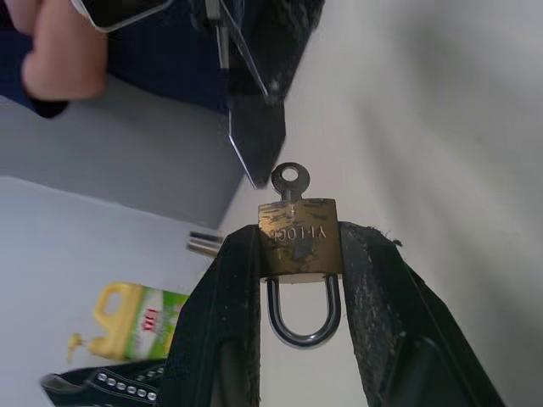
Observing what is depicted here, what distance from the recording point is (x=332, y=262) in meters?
0.091

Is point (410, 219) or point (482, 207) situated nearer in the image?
point (482, 207)

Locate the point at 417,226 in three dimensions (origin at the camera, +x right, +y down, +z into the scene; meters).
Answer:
(0.083, 0.013, 0.190)

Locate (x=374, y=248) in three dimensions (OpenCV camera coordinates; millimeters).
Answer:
(23, 10, 76)

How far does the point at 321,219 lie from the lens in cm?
9.6

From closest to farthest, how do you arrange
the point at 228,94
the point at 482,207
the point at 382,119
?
the point at 228,94
the point at 482,207
the point at 382,119

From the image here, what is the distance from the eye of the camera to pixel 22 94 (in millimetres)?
593

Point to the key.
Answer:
[290, 180]

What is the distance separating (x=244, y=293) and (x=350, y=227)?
0.037m

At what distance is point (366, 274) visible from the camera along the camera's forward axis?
74mm

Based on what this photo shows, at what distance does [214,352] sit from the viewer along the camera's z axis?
58 millimetres

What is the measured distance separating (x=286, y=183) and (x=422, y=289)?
66mm

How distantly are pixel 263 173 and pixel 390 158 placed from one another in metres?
0.142

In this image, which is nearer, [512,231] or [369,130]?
[512,231]

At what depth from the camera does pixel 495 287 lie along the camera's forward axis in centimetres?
13.2

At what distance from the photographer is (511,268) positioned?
127 mm

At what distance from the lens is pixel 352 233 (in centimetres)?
8.7

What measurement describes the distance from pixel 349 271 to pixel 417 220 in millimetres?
121

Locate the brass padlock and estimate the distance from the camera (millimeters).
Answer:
(298,237), 94 millimeters
